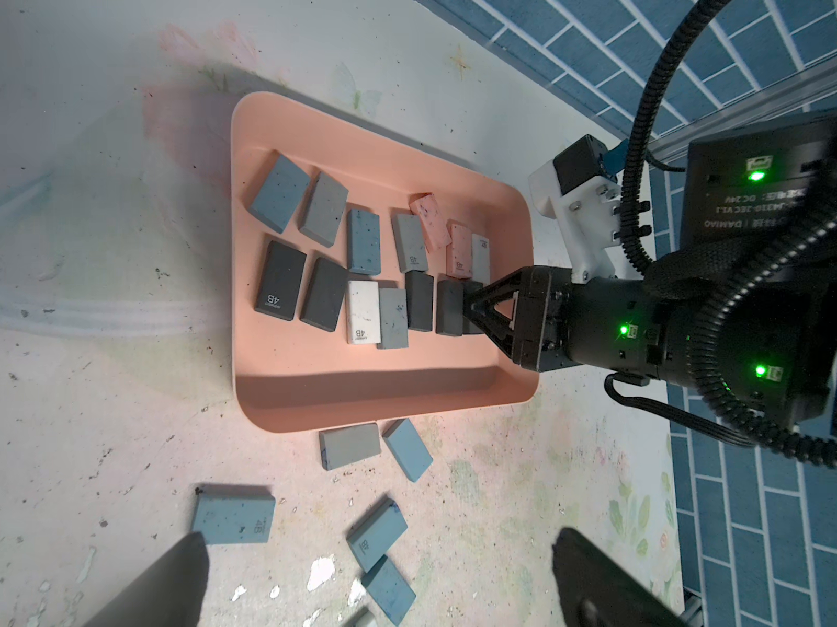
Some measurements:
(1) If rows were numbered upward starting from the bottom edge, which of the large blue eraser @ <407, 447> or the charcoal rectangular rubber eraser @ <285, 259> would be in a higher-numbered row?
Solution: the charcoal rectangular rubber eraser
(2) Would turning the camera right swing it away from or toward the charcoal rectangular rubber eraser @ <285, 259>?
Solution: away from
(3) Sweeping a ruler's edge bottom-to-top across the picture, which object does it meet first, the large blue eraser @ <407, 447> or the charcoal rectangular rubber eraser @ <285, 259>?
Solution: the large blue eraser
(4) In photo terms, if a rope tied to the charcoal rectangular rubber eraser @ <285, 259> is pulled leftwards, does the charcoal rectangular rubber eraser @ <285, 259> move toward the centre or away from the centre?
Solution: away from the centre
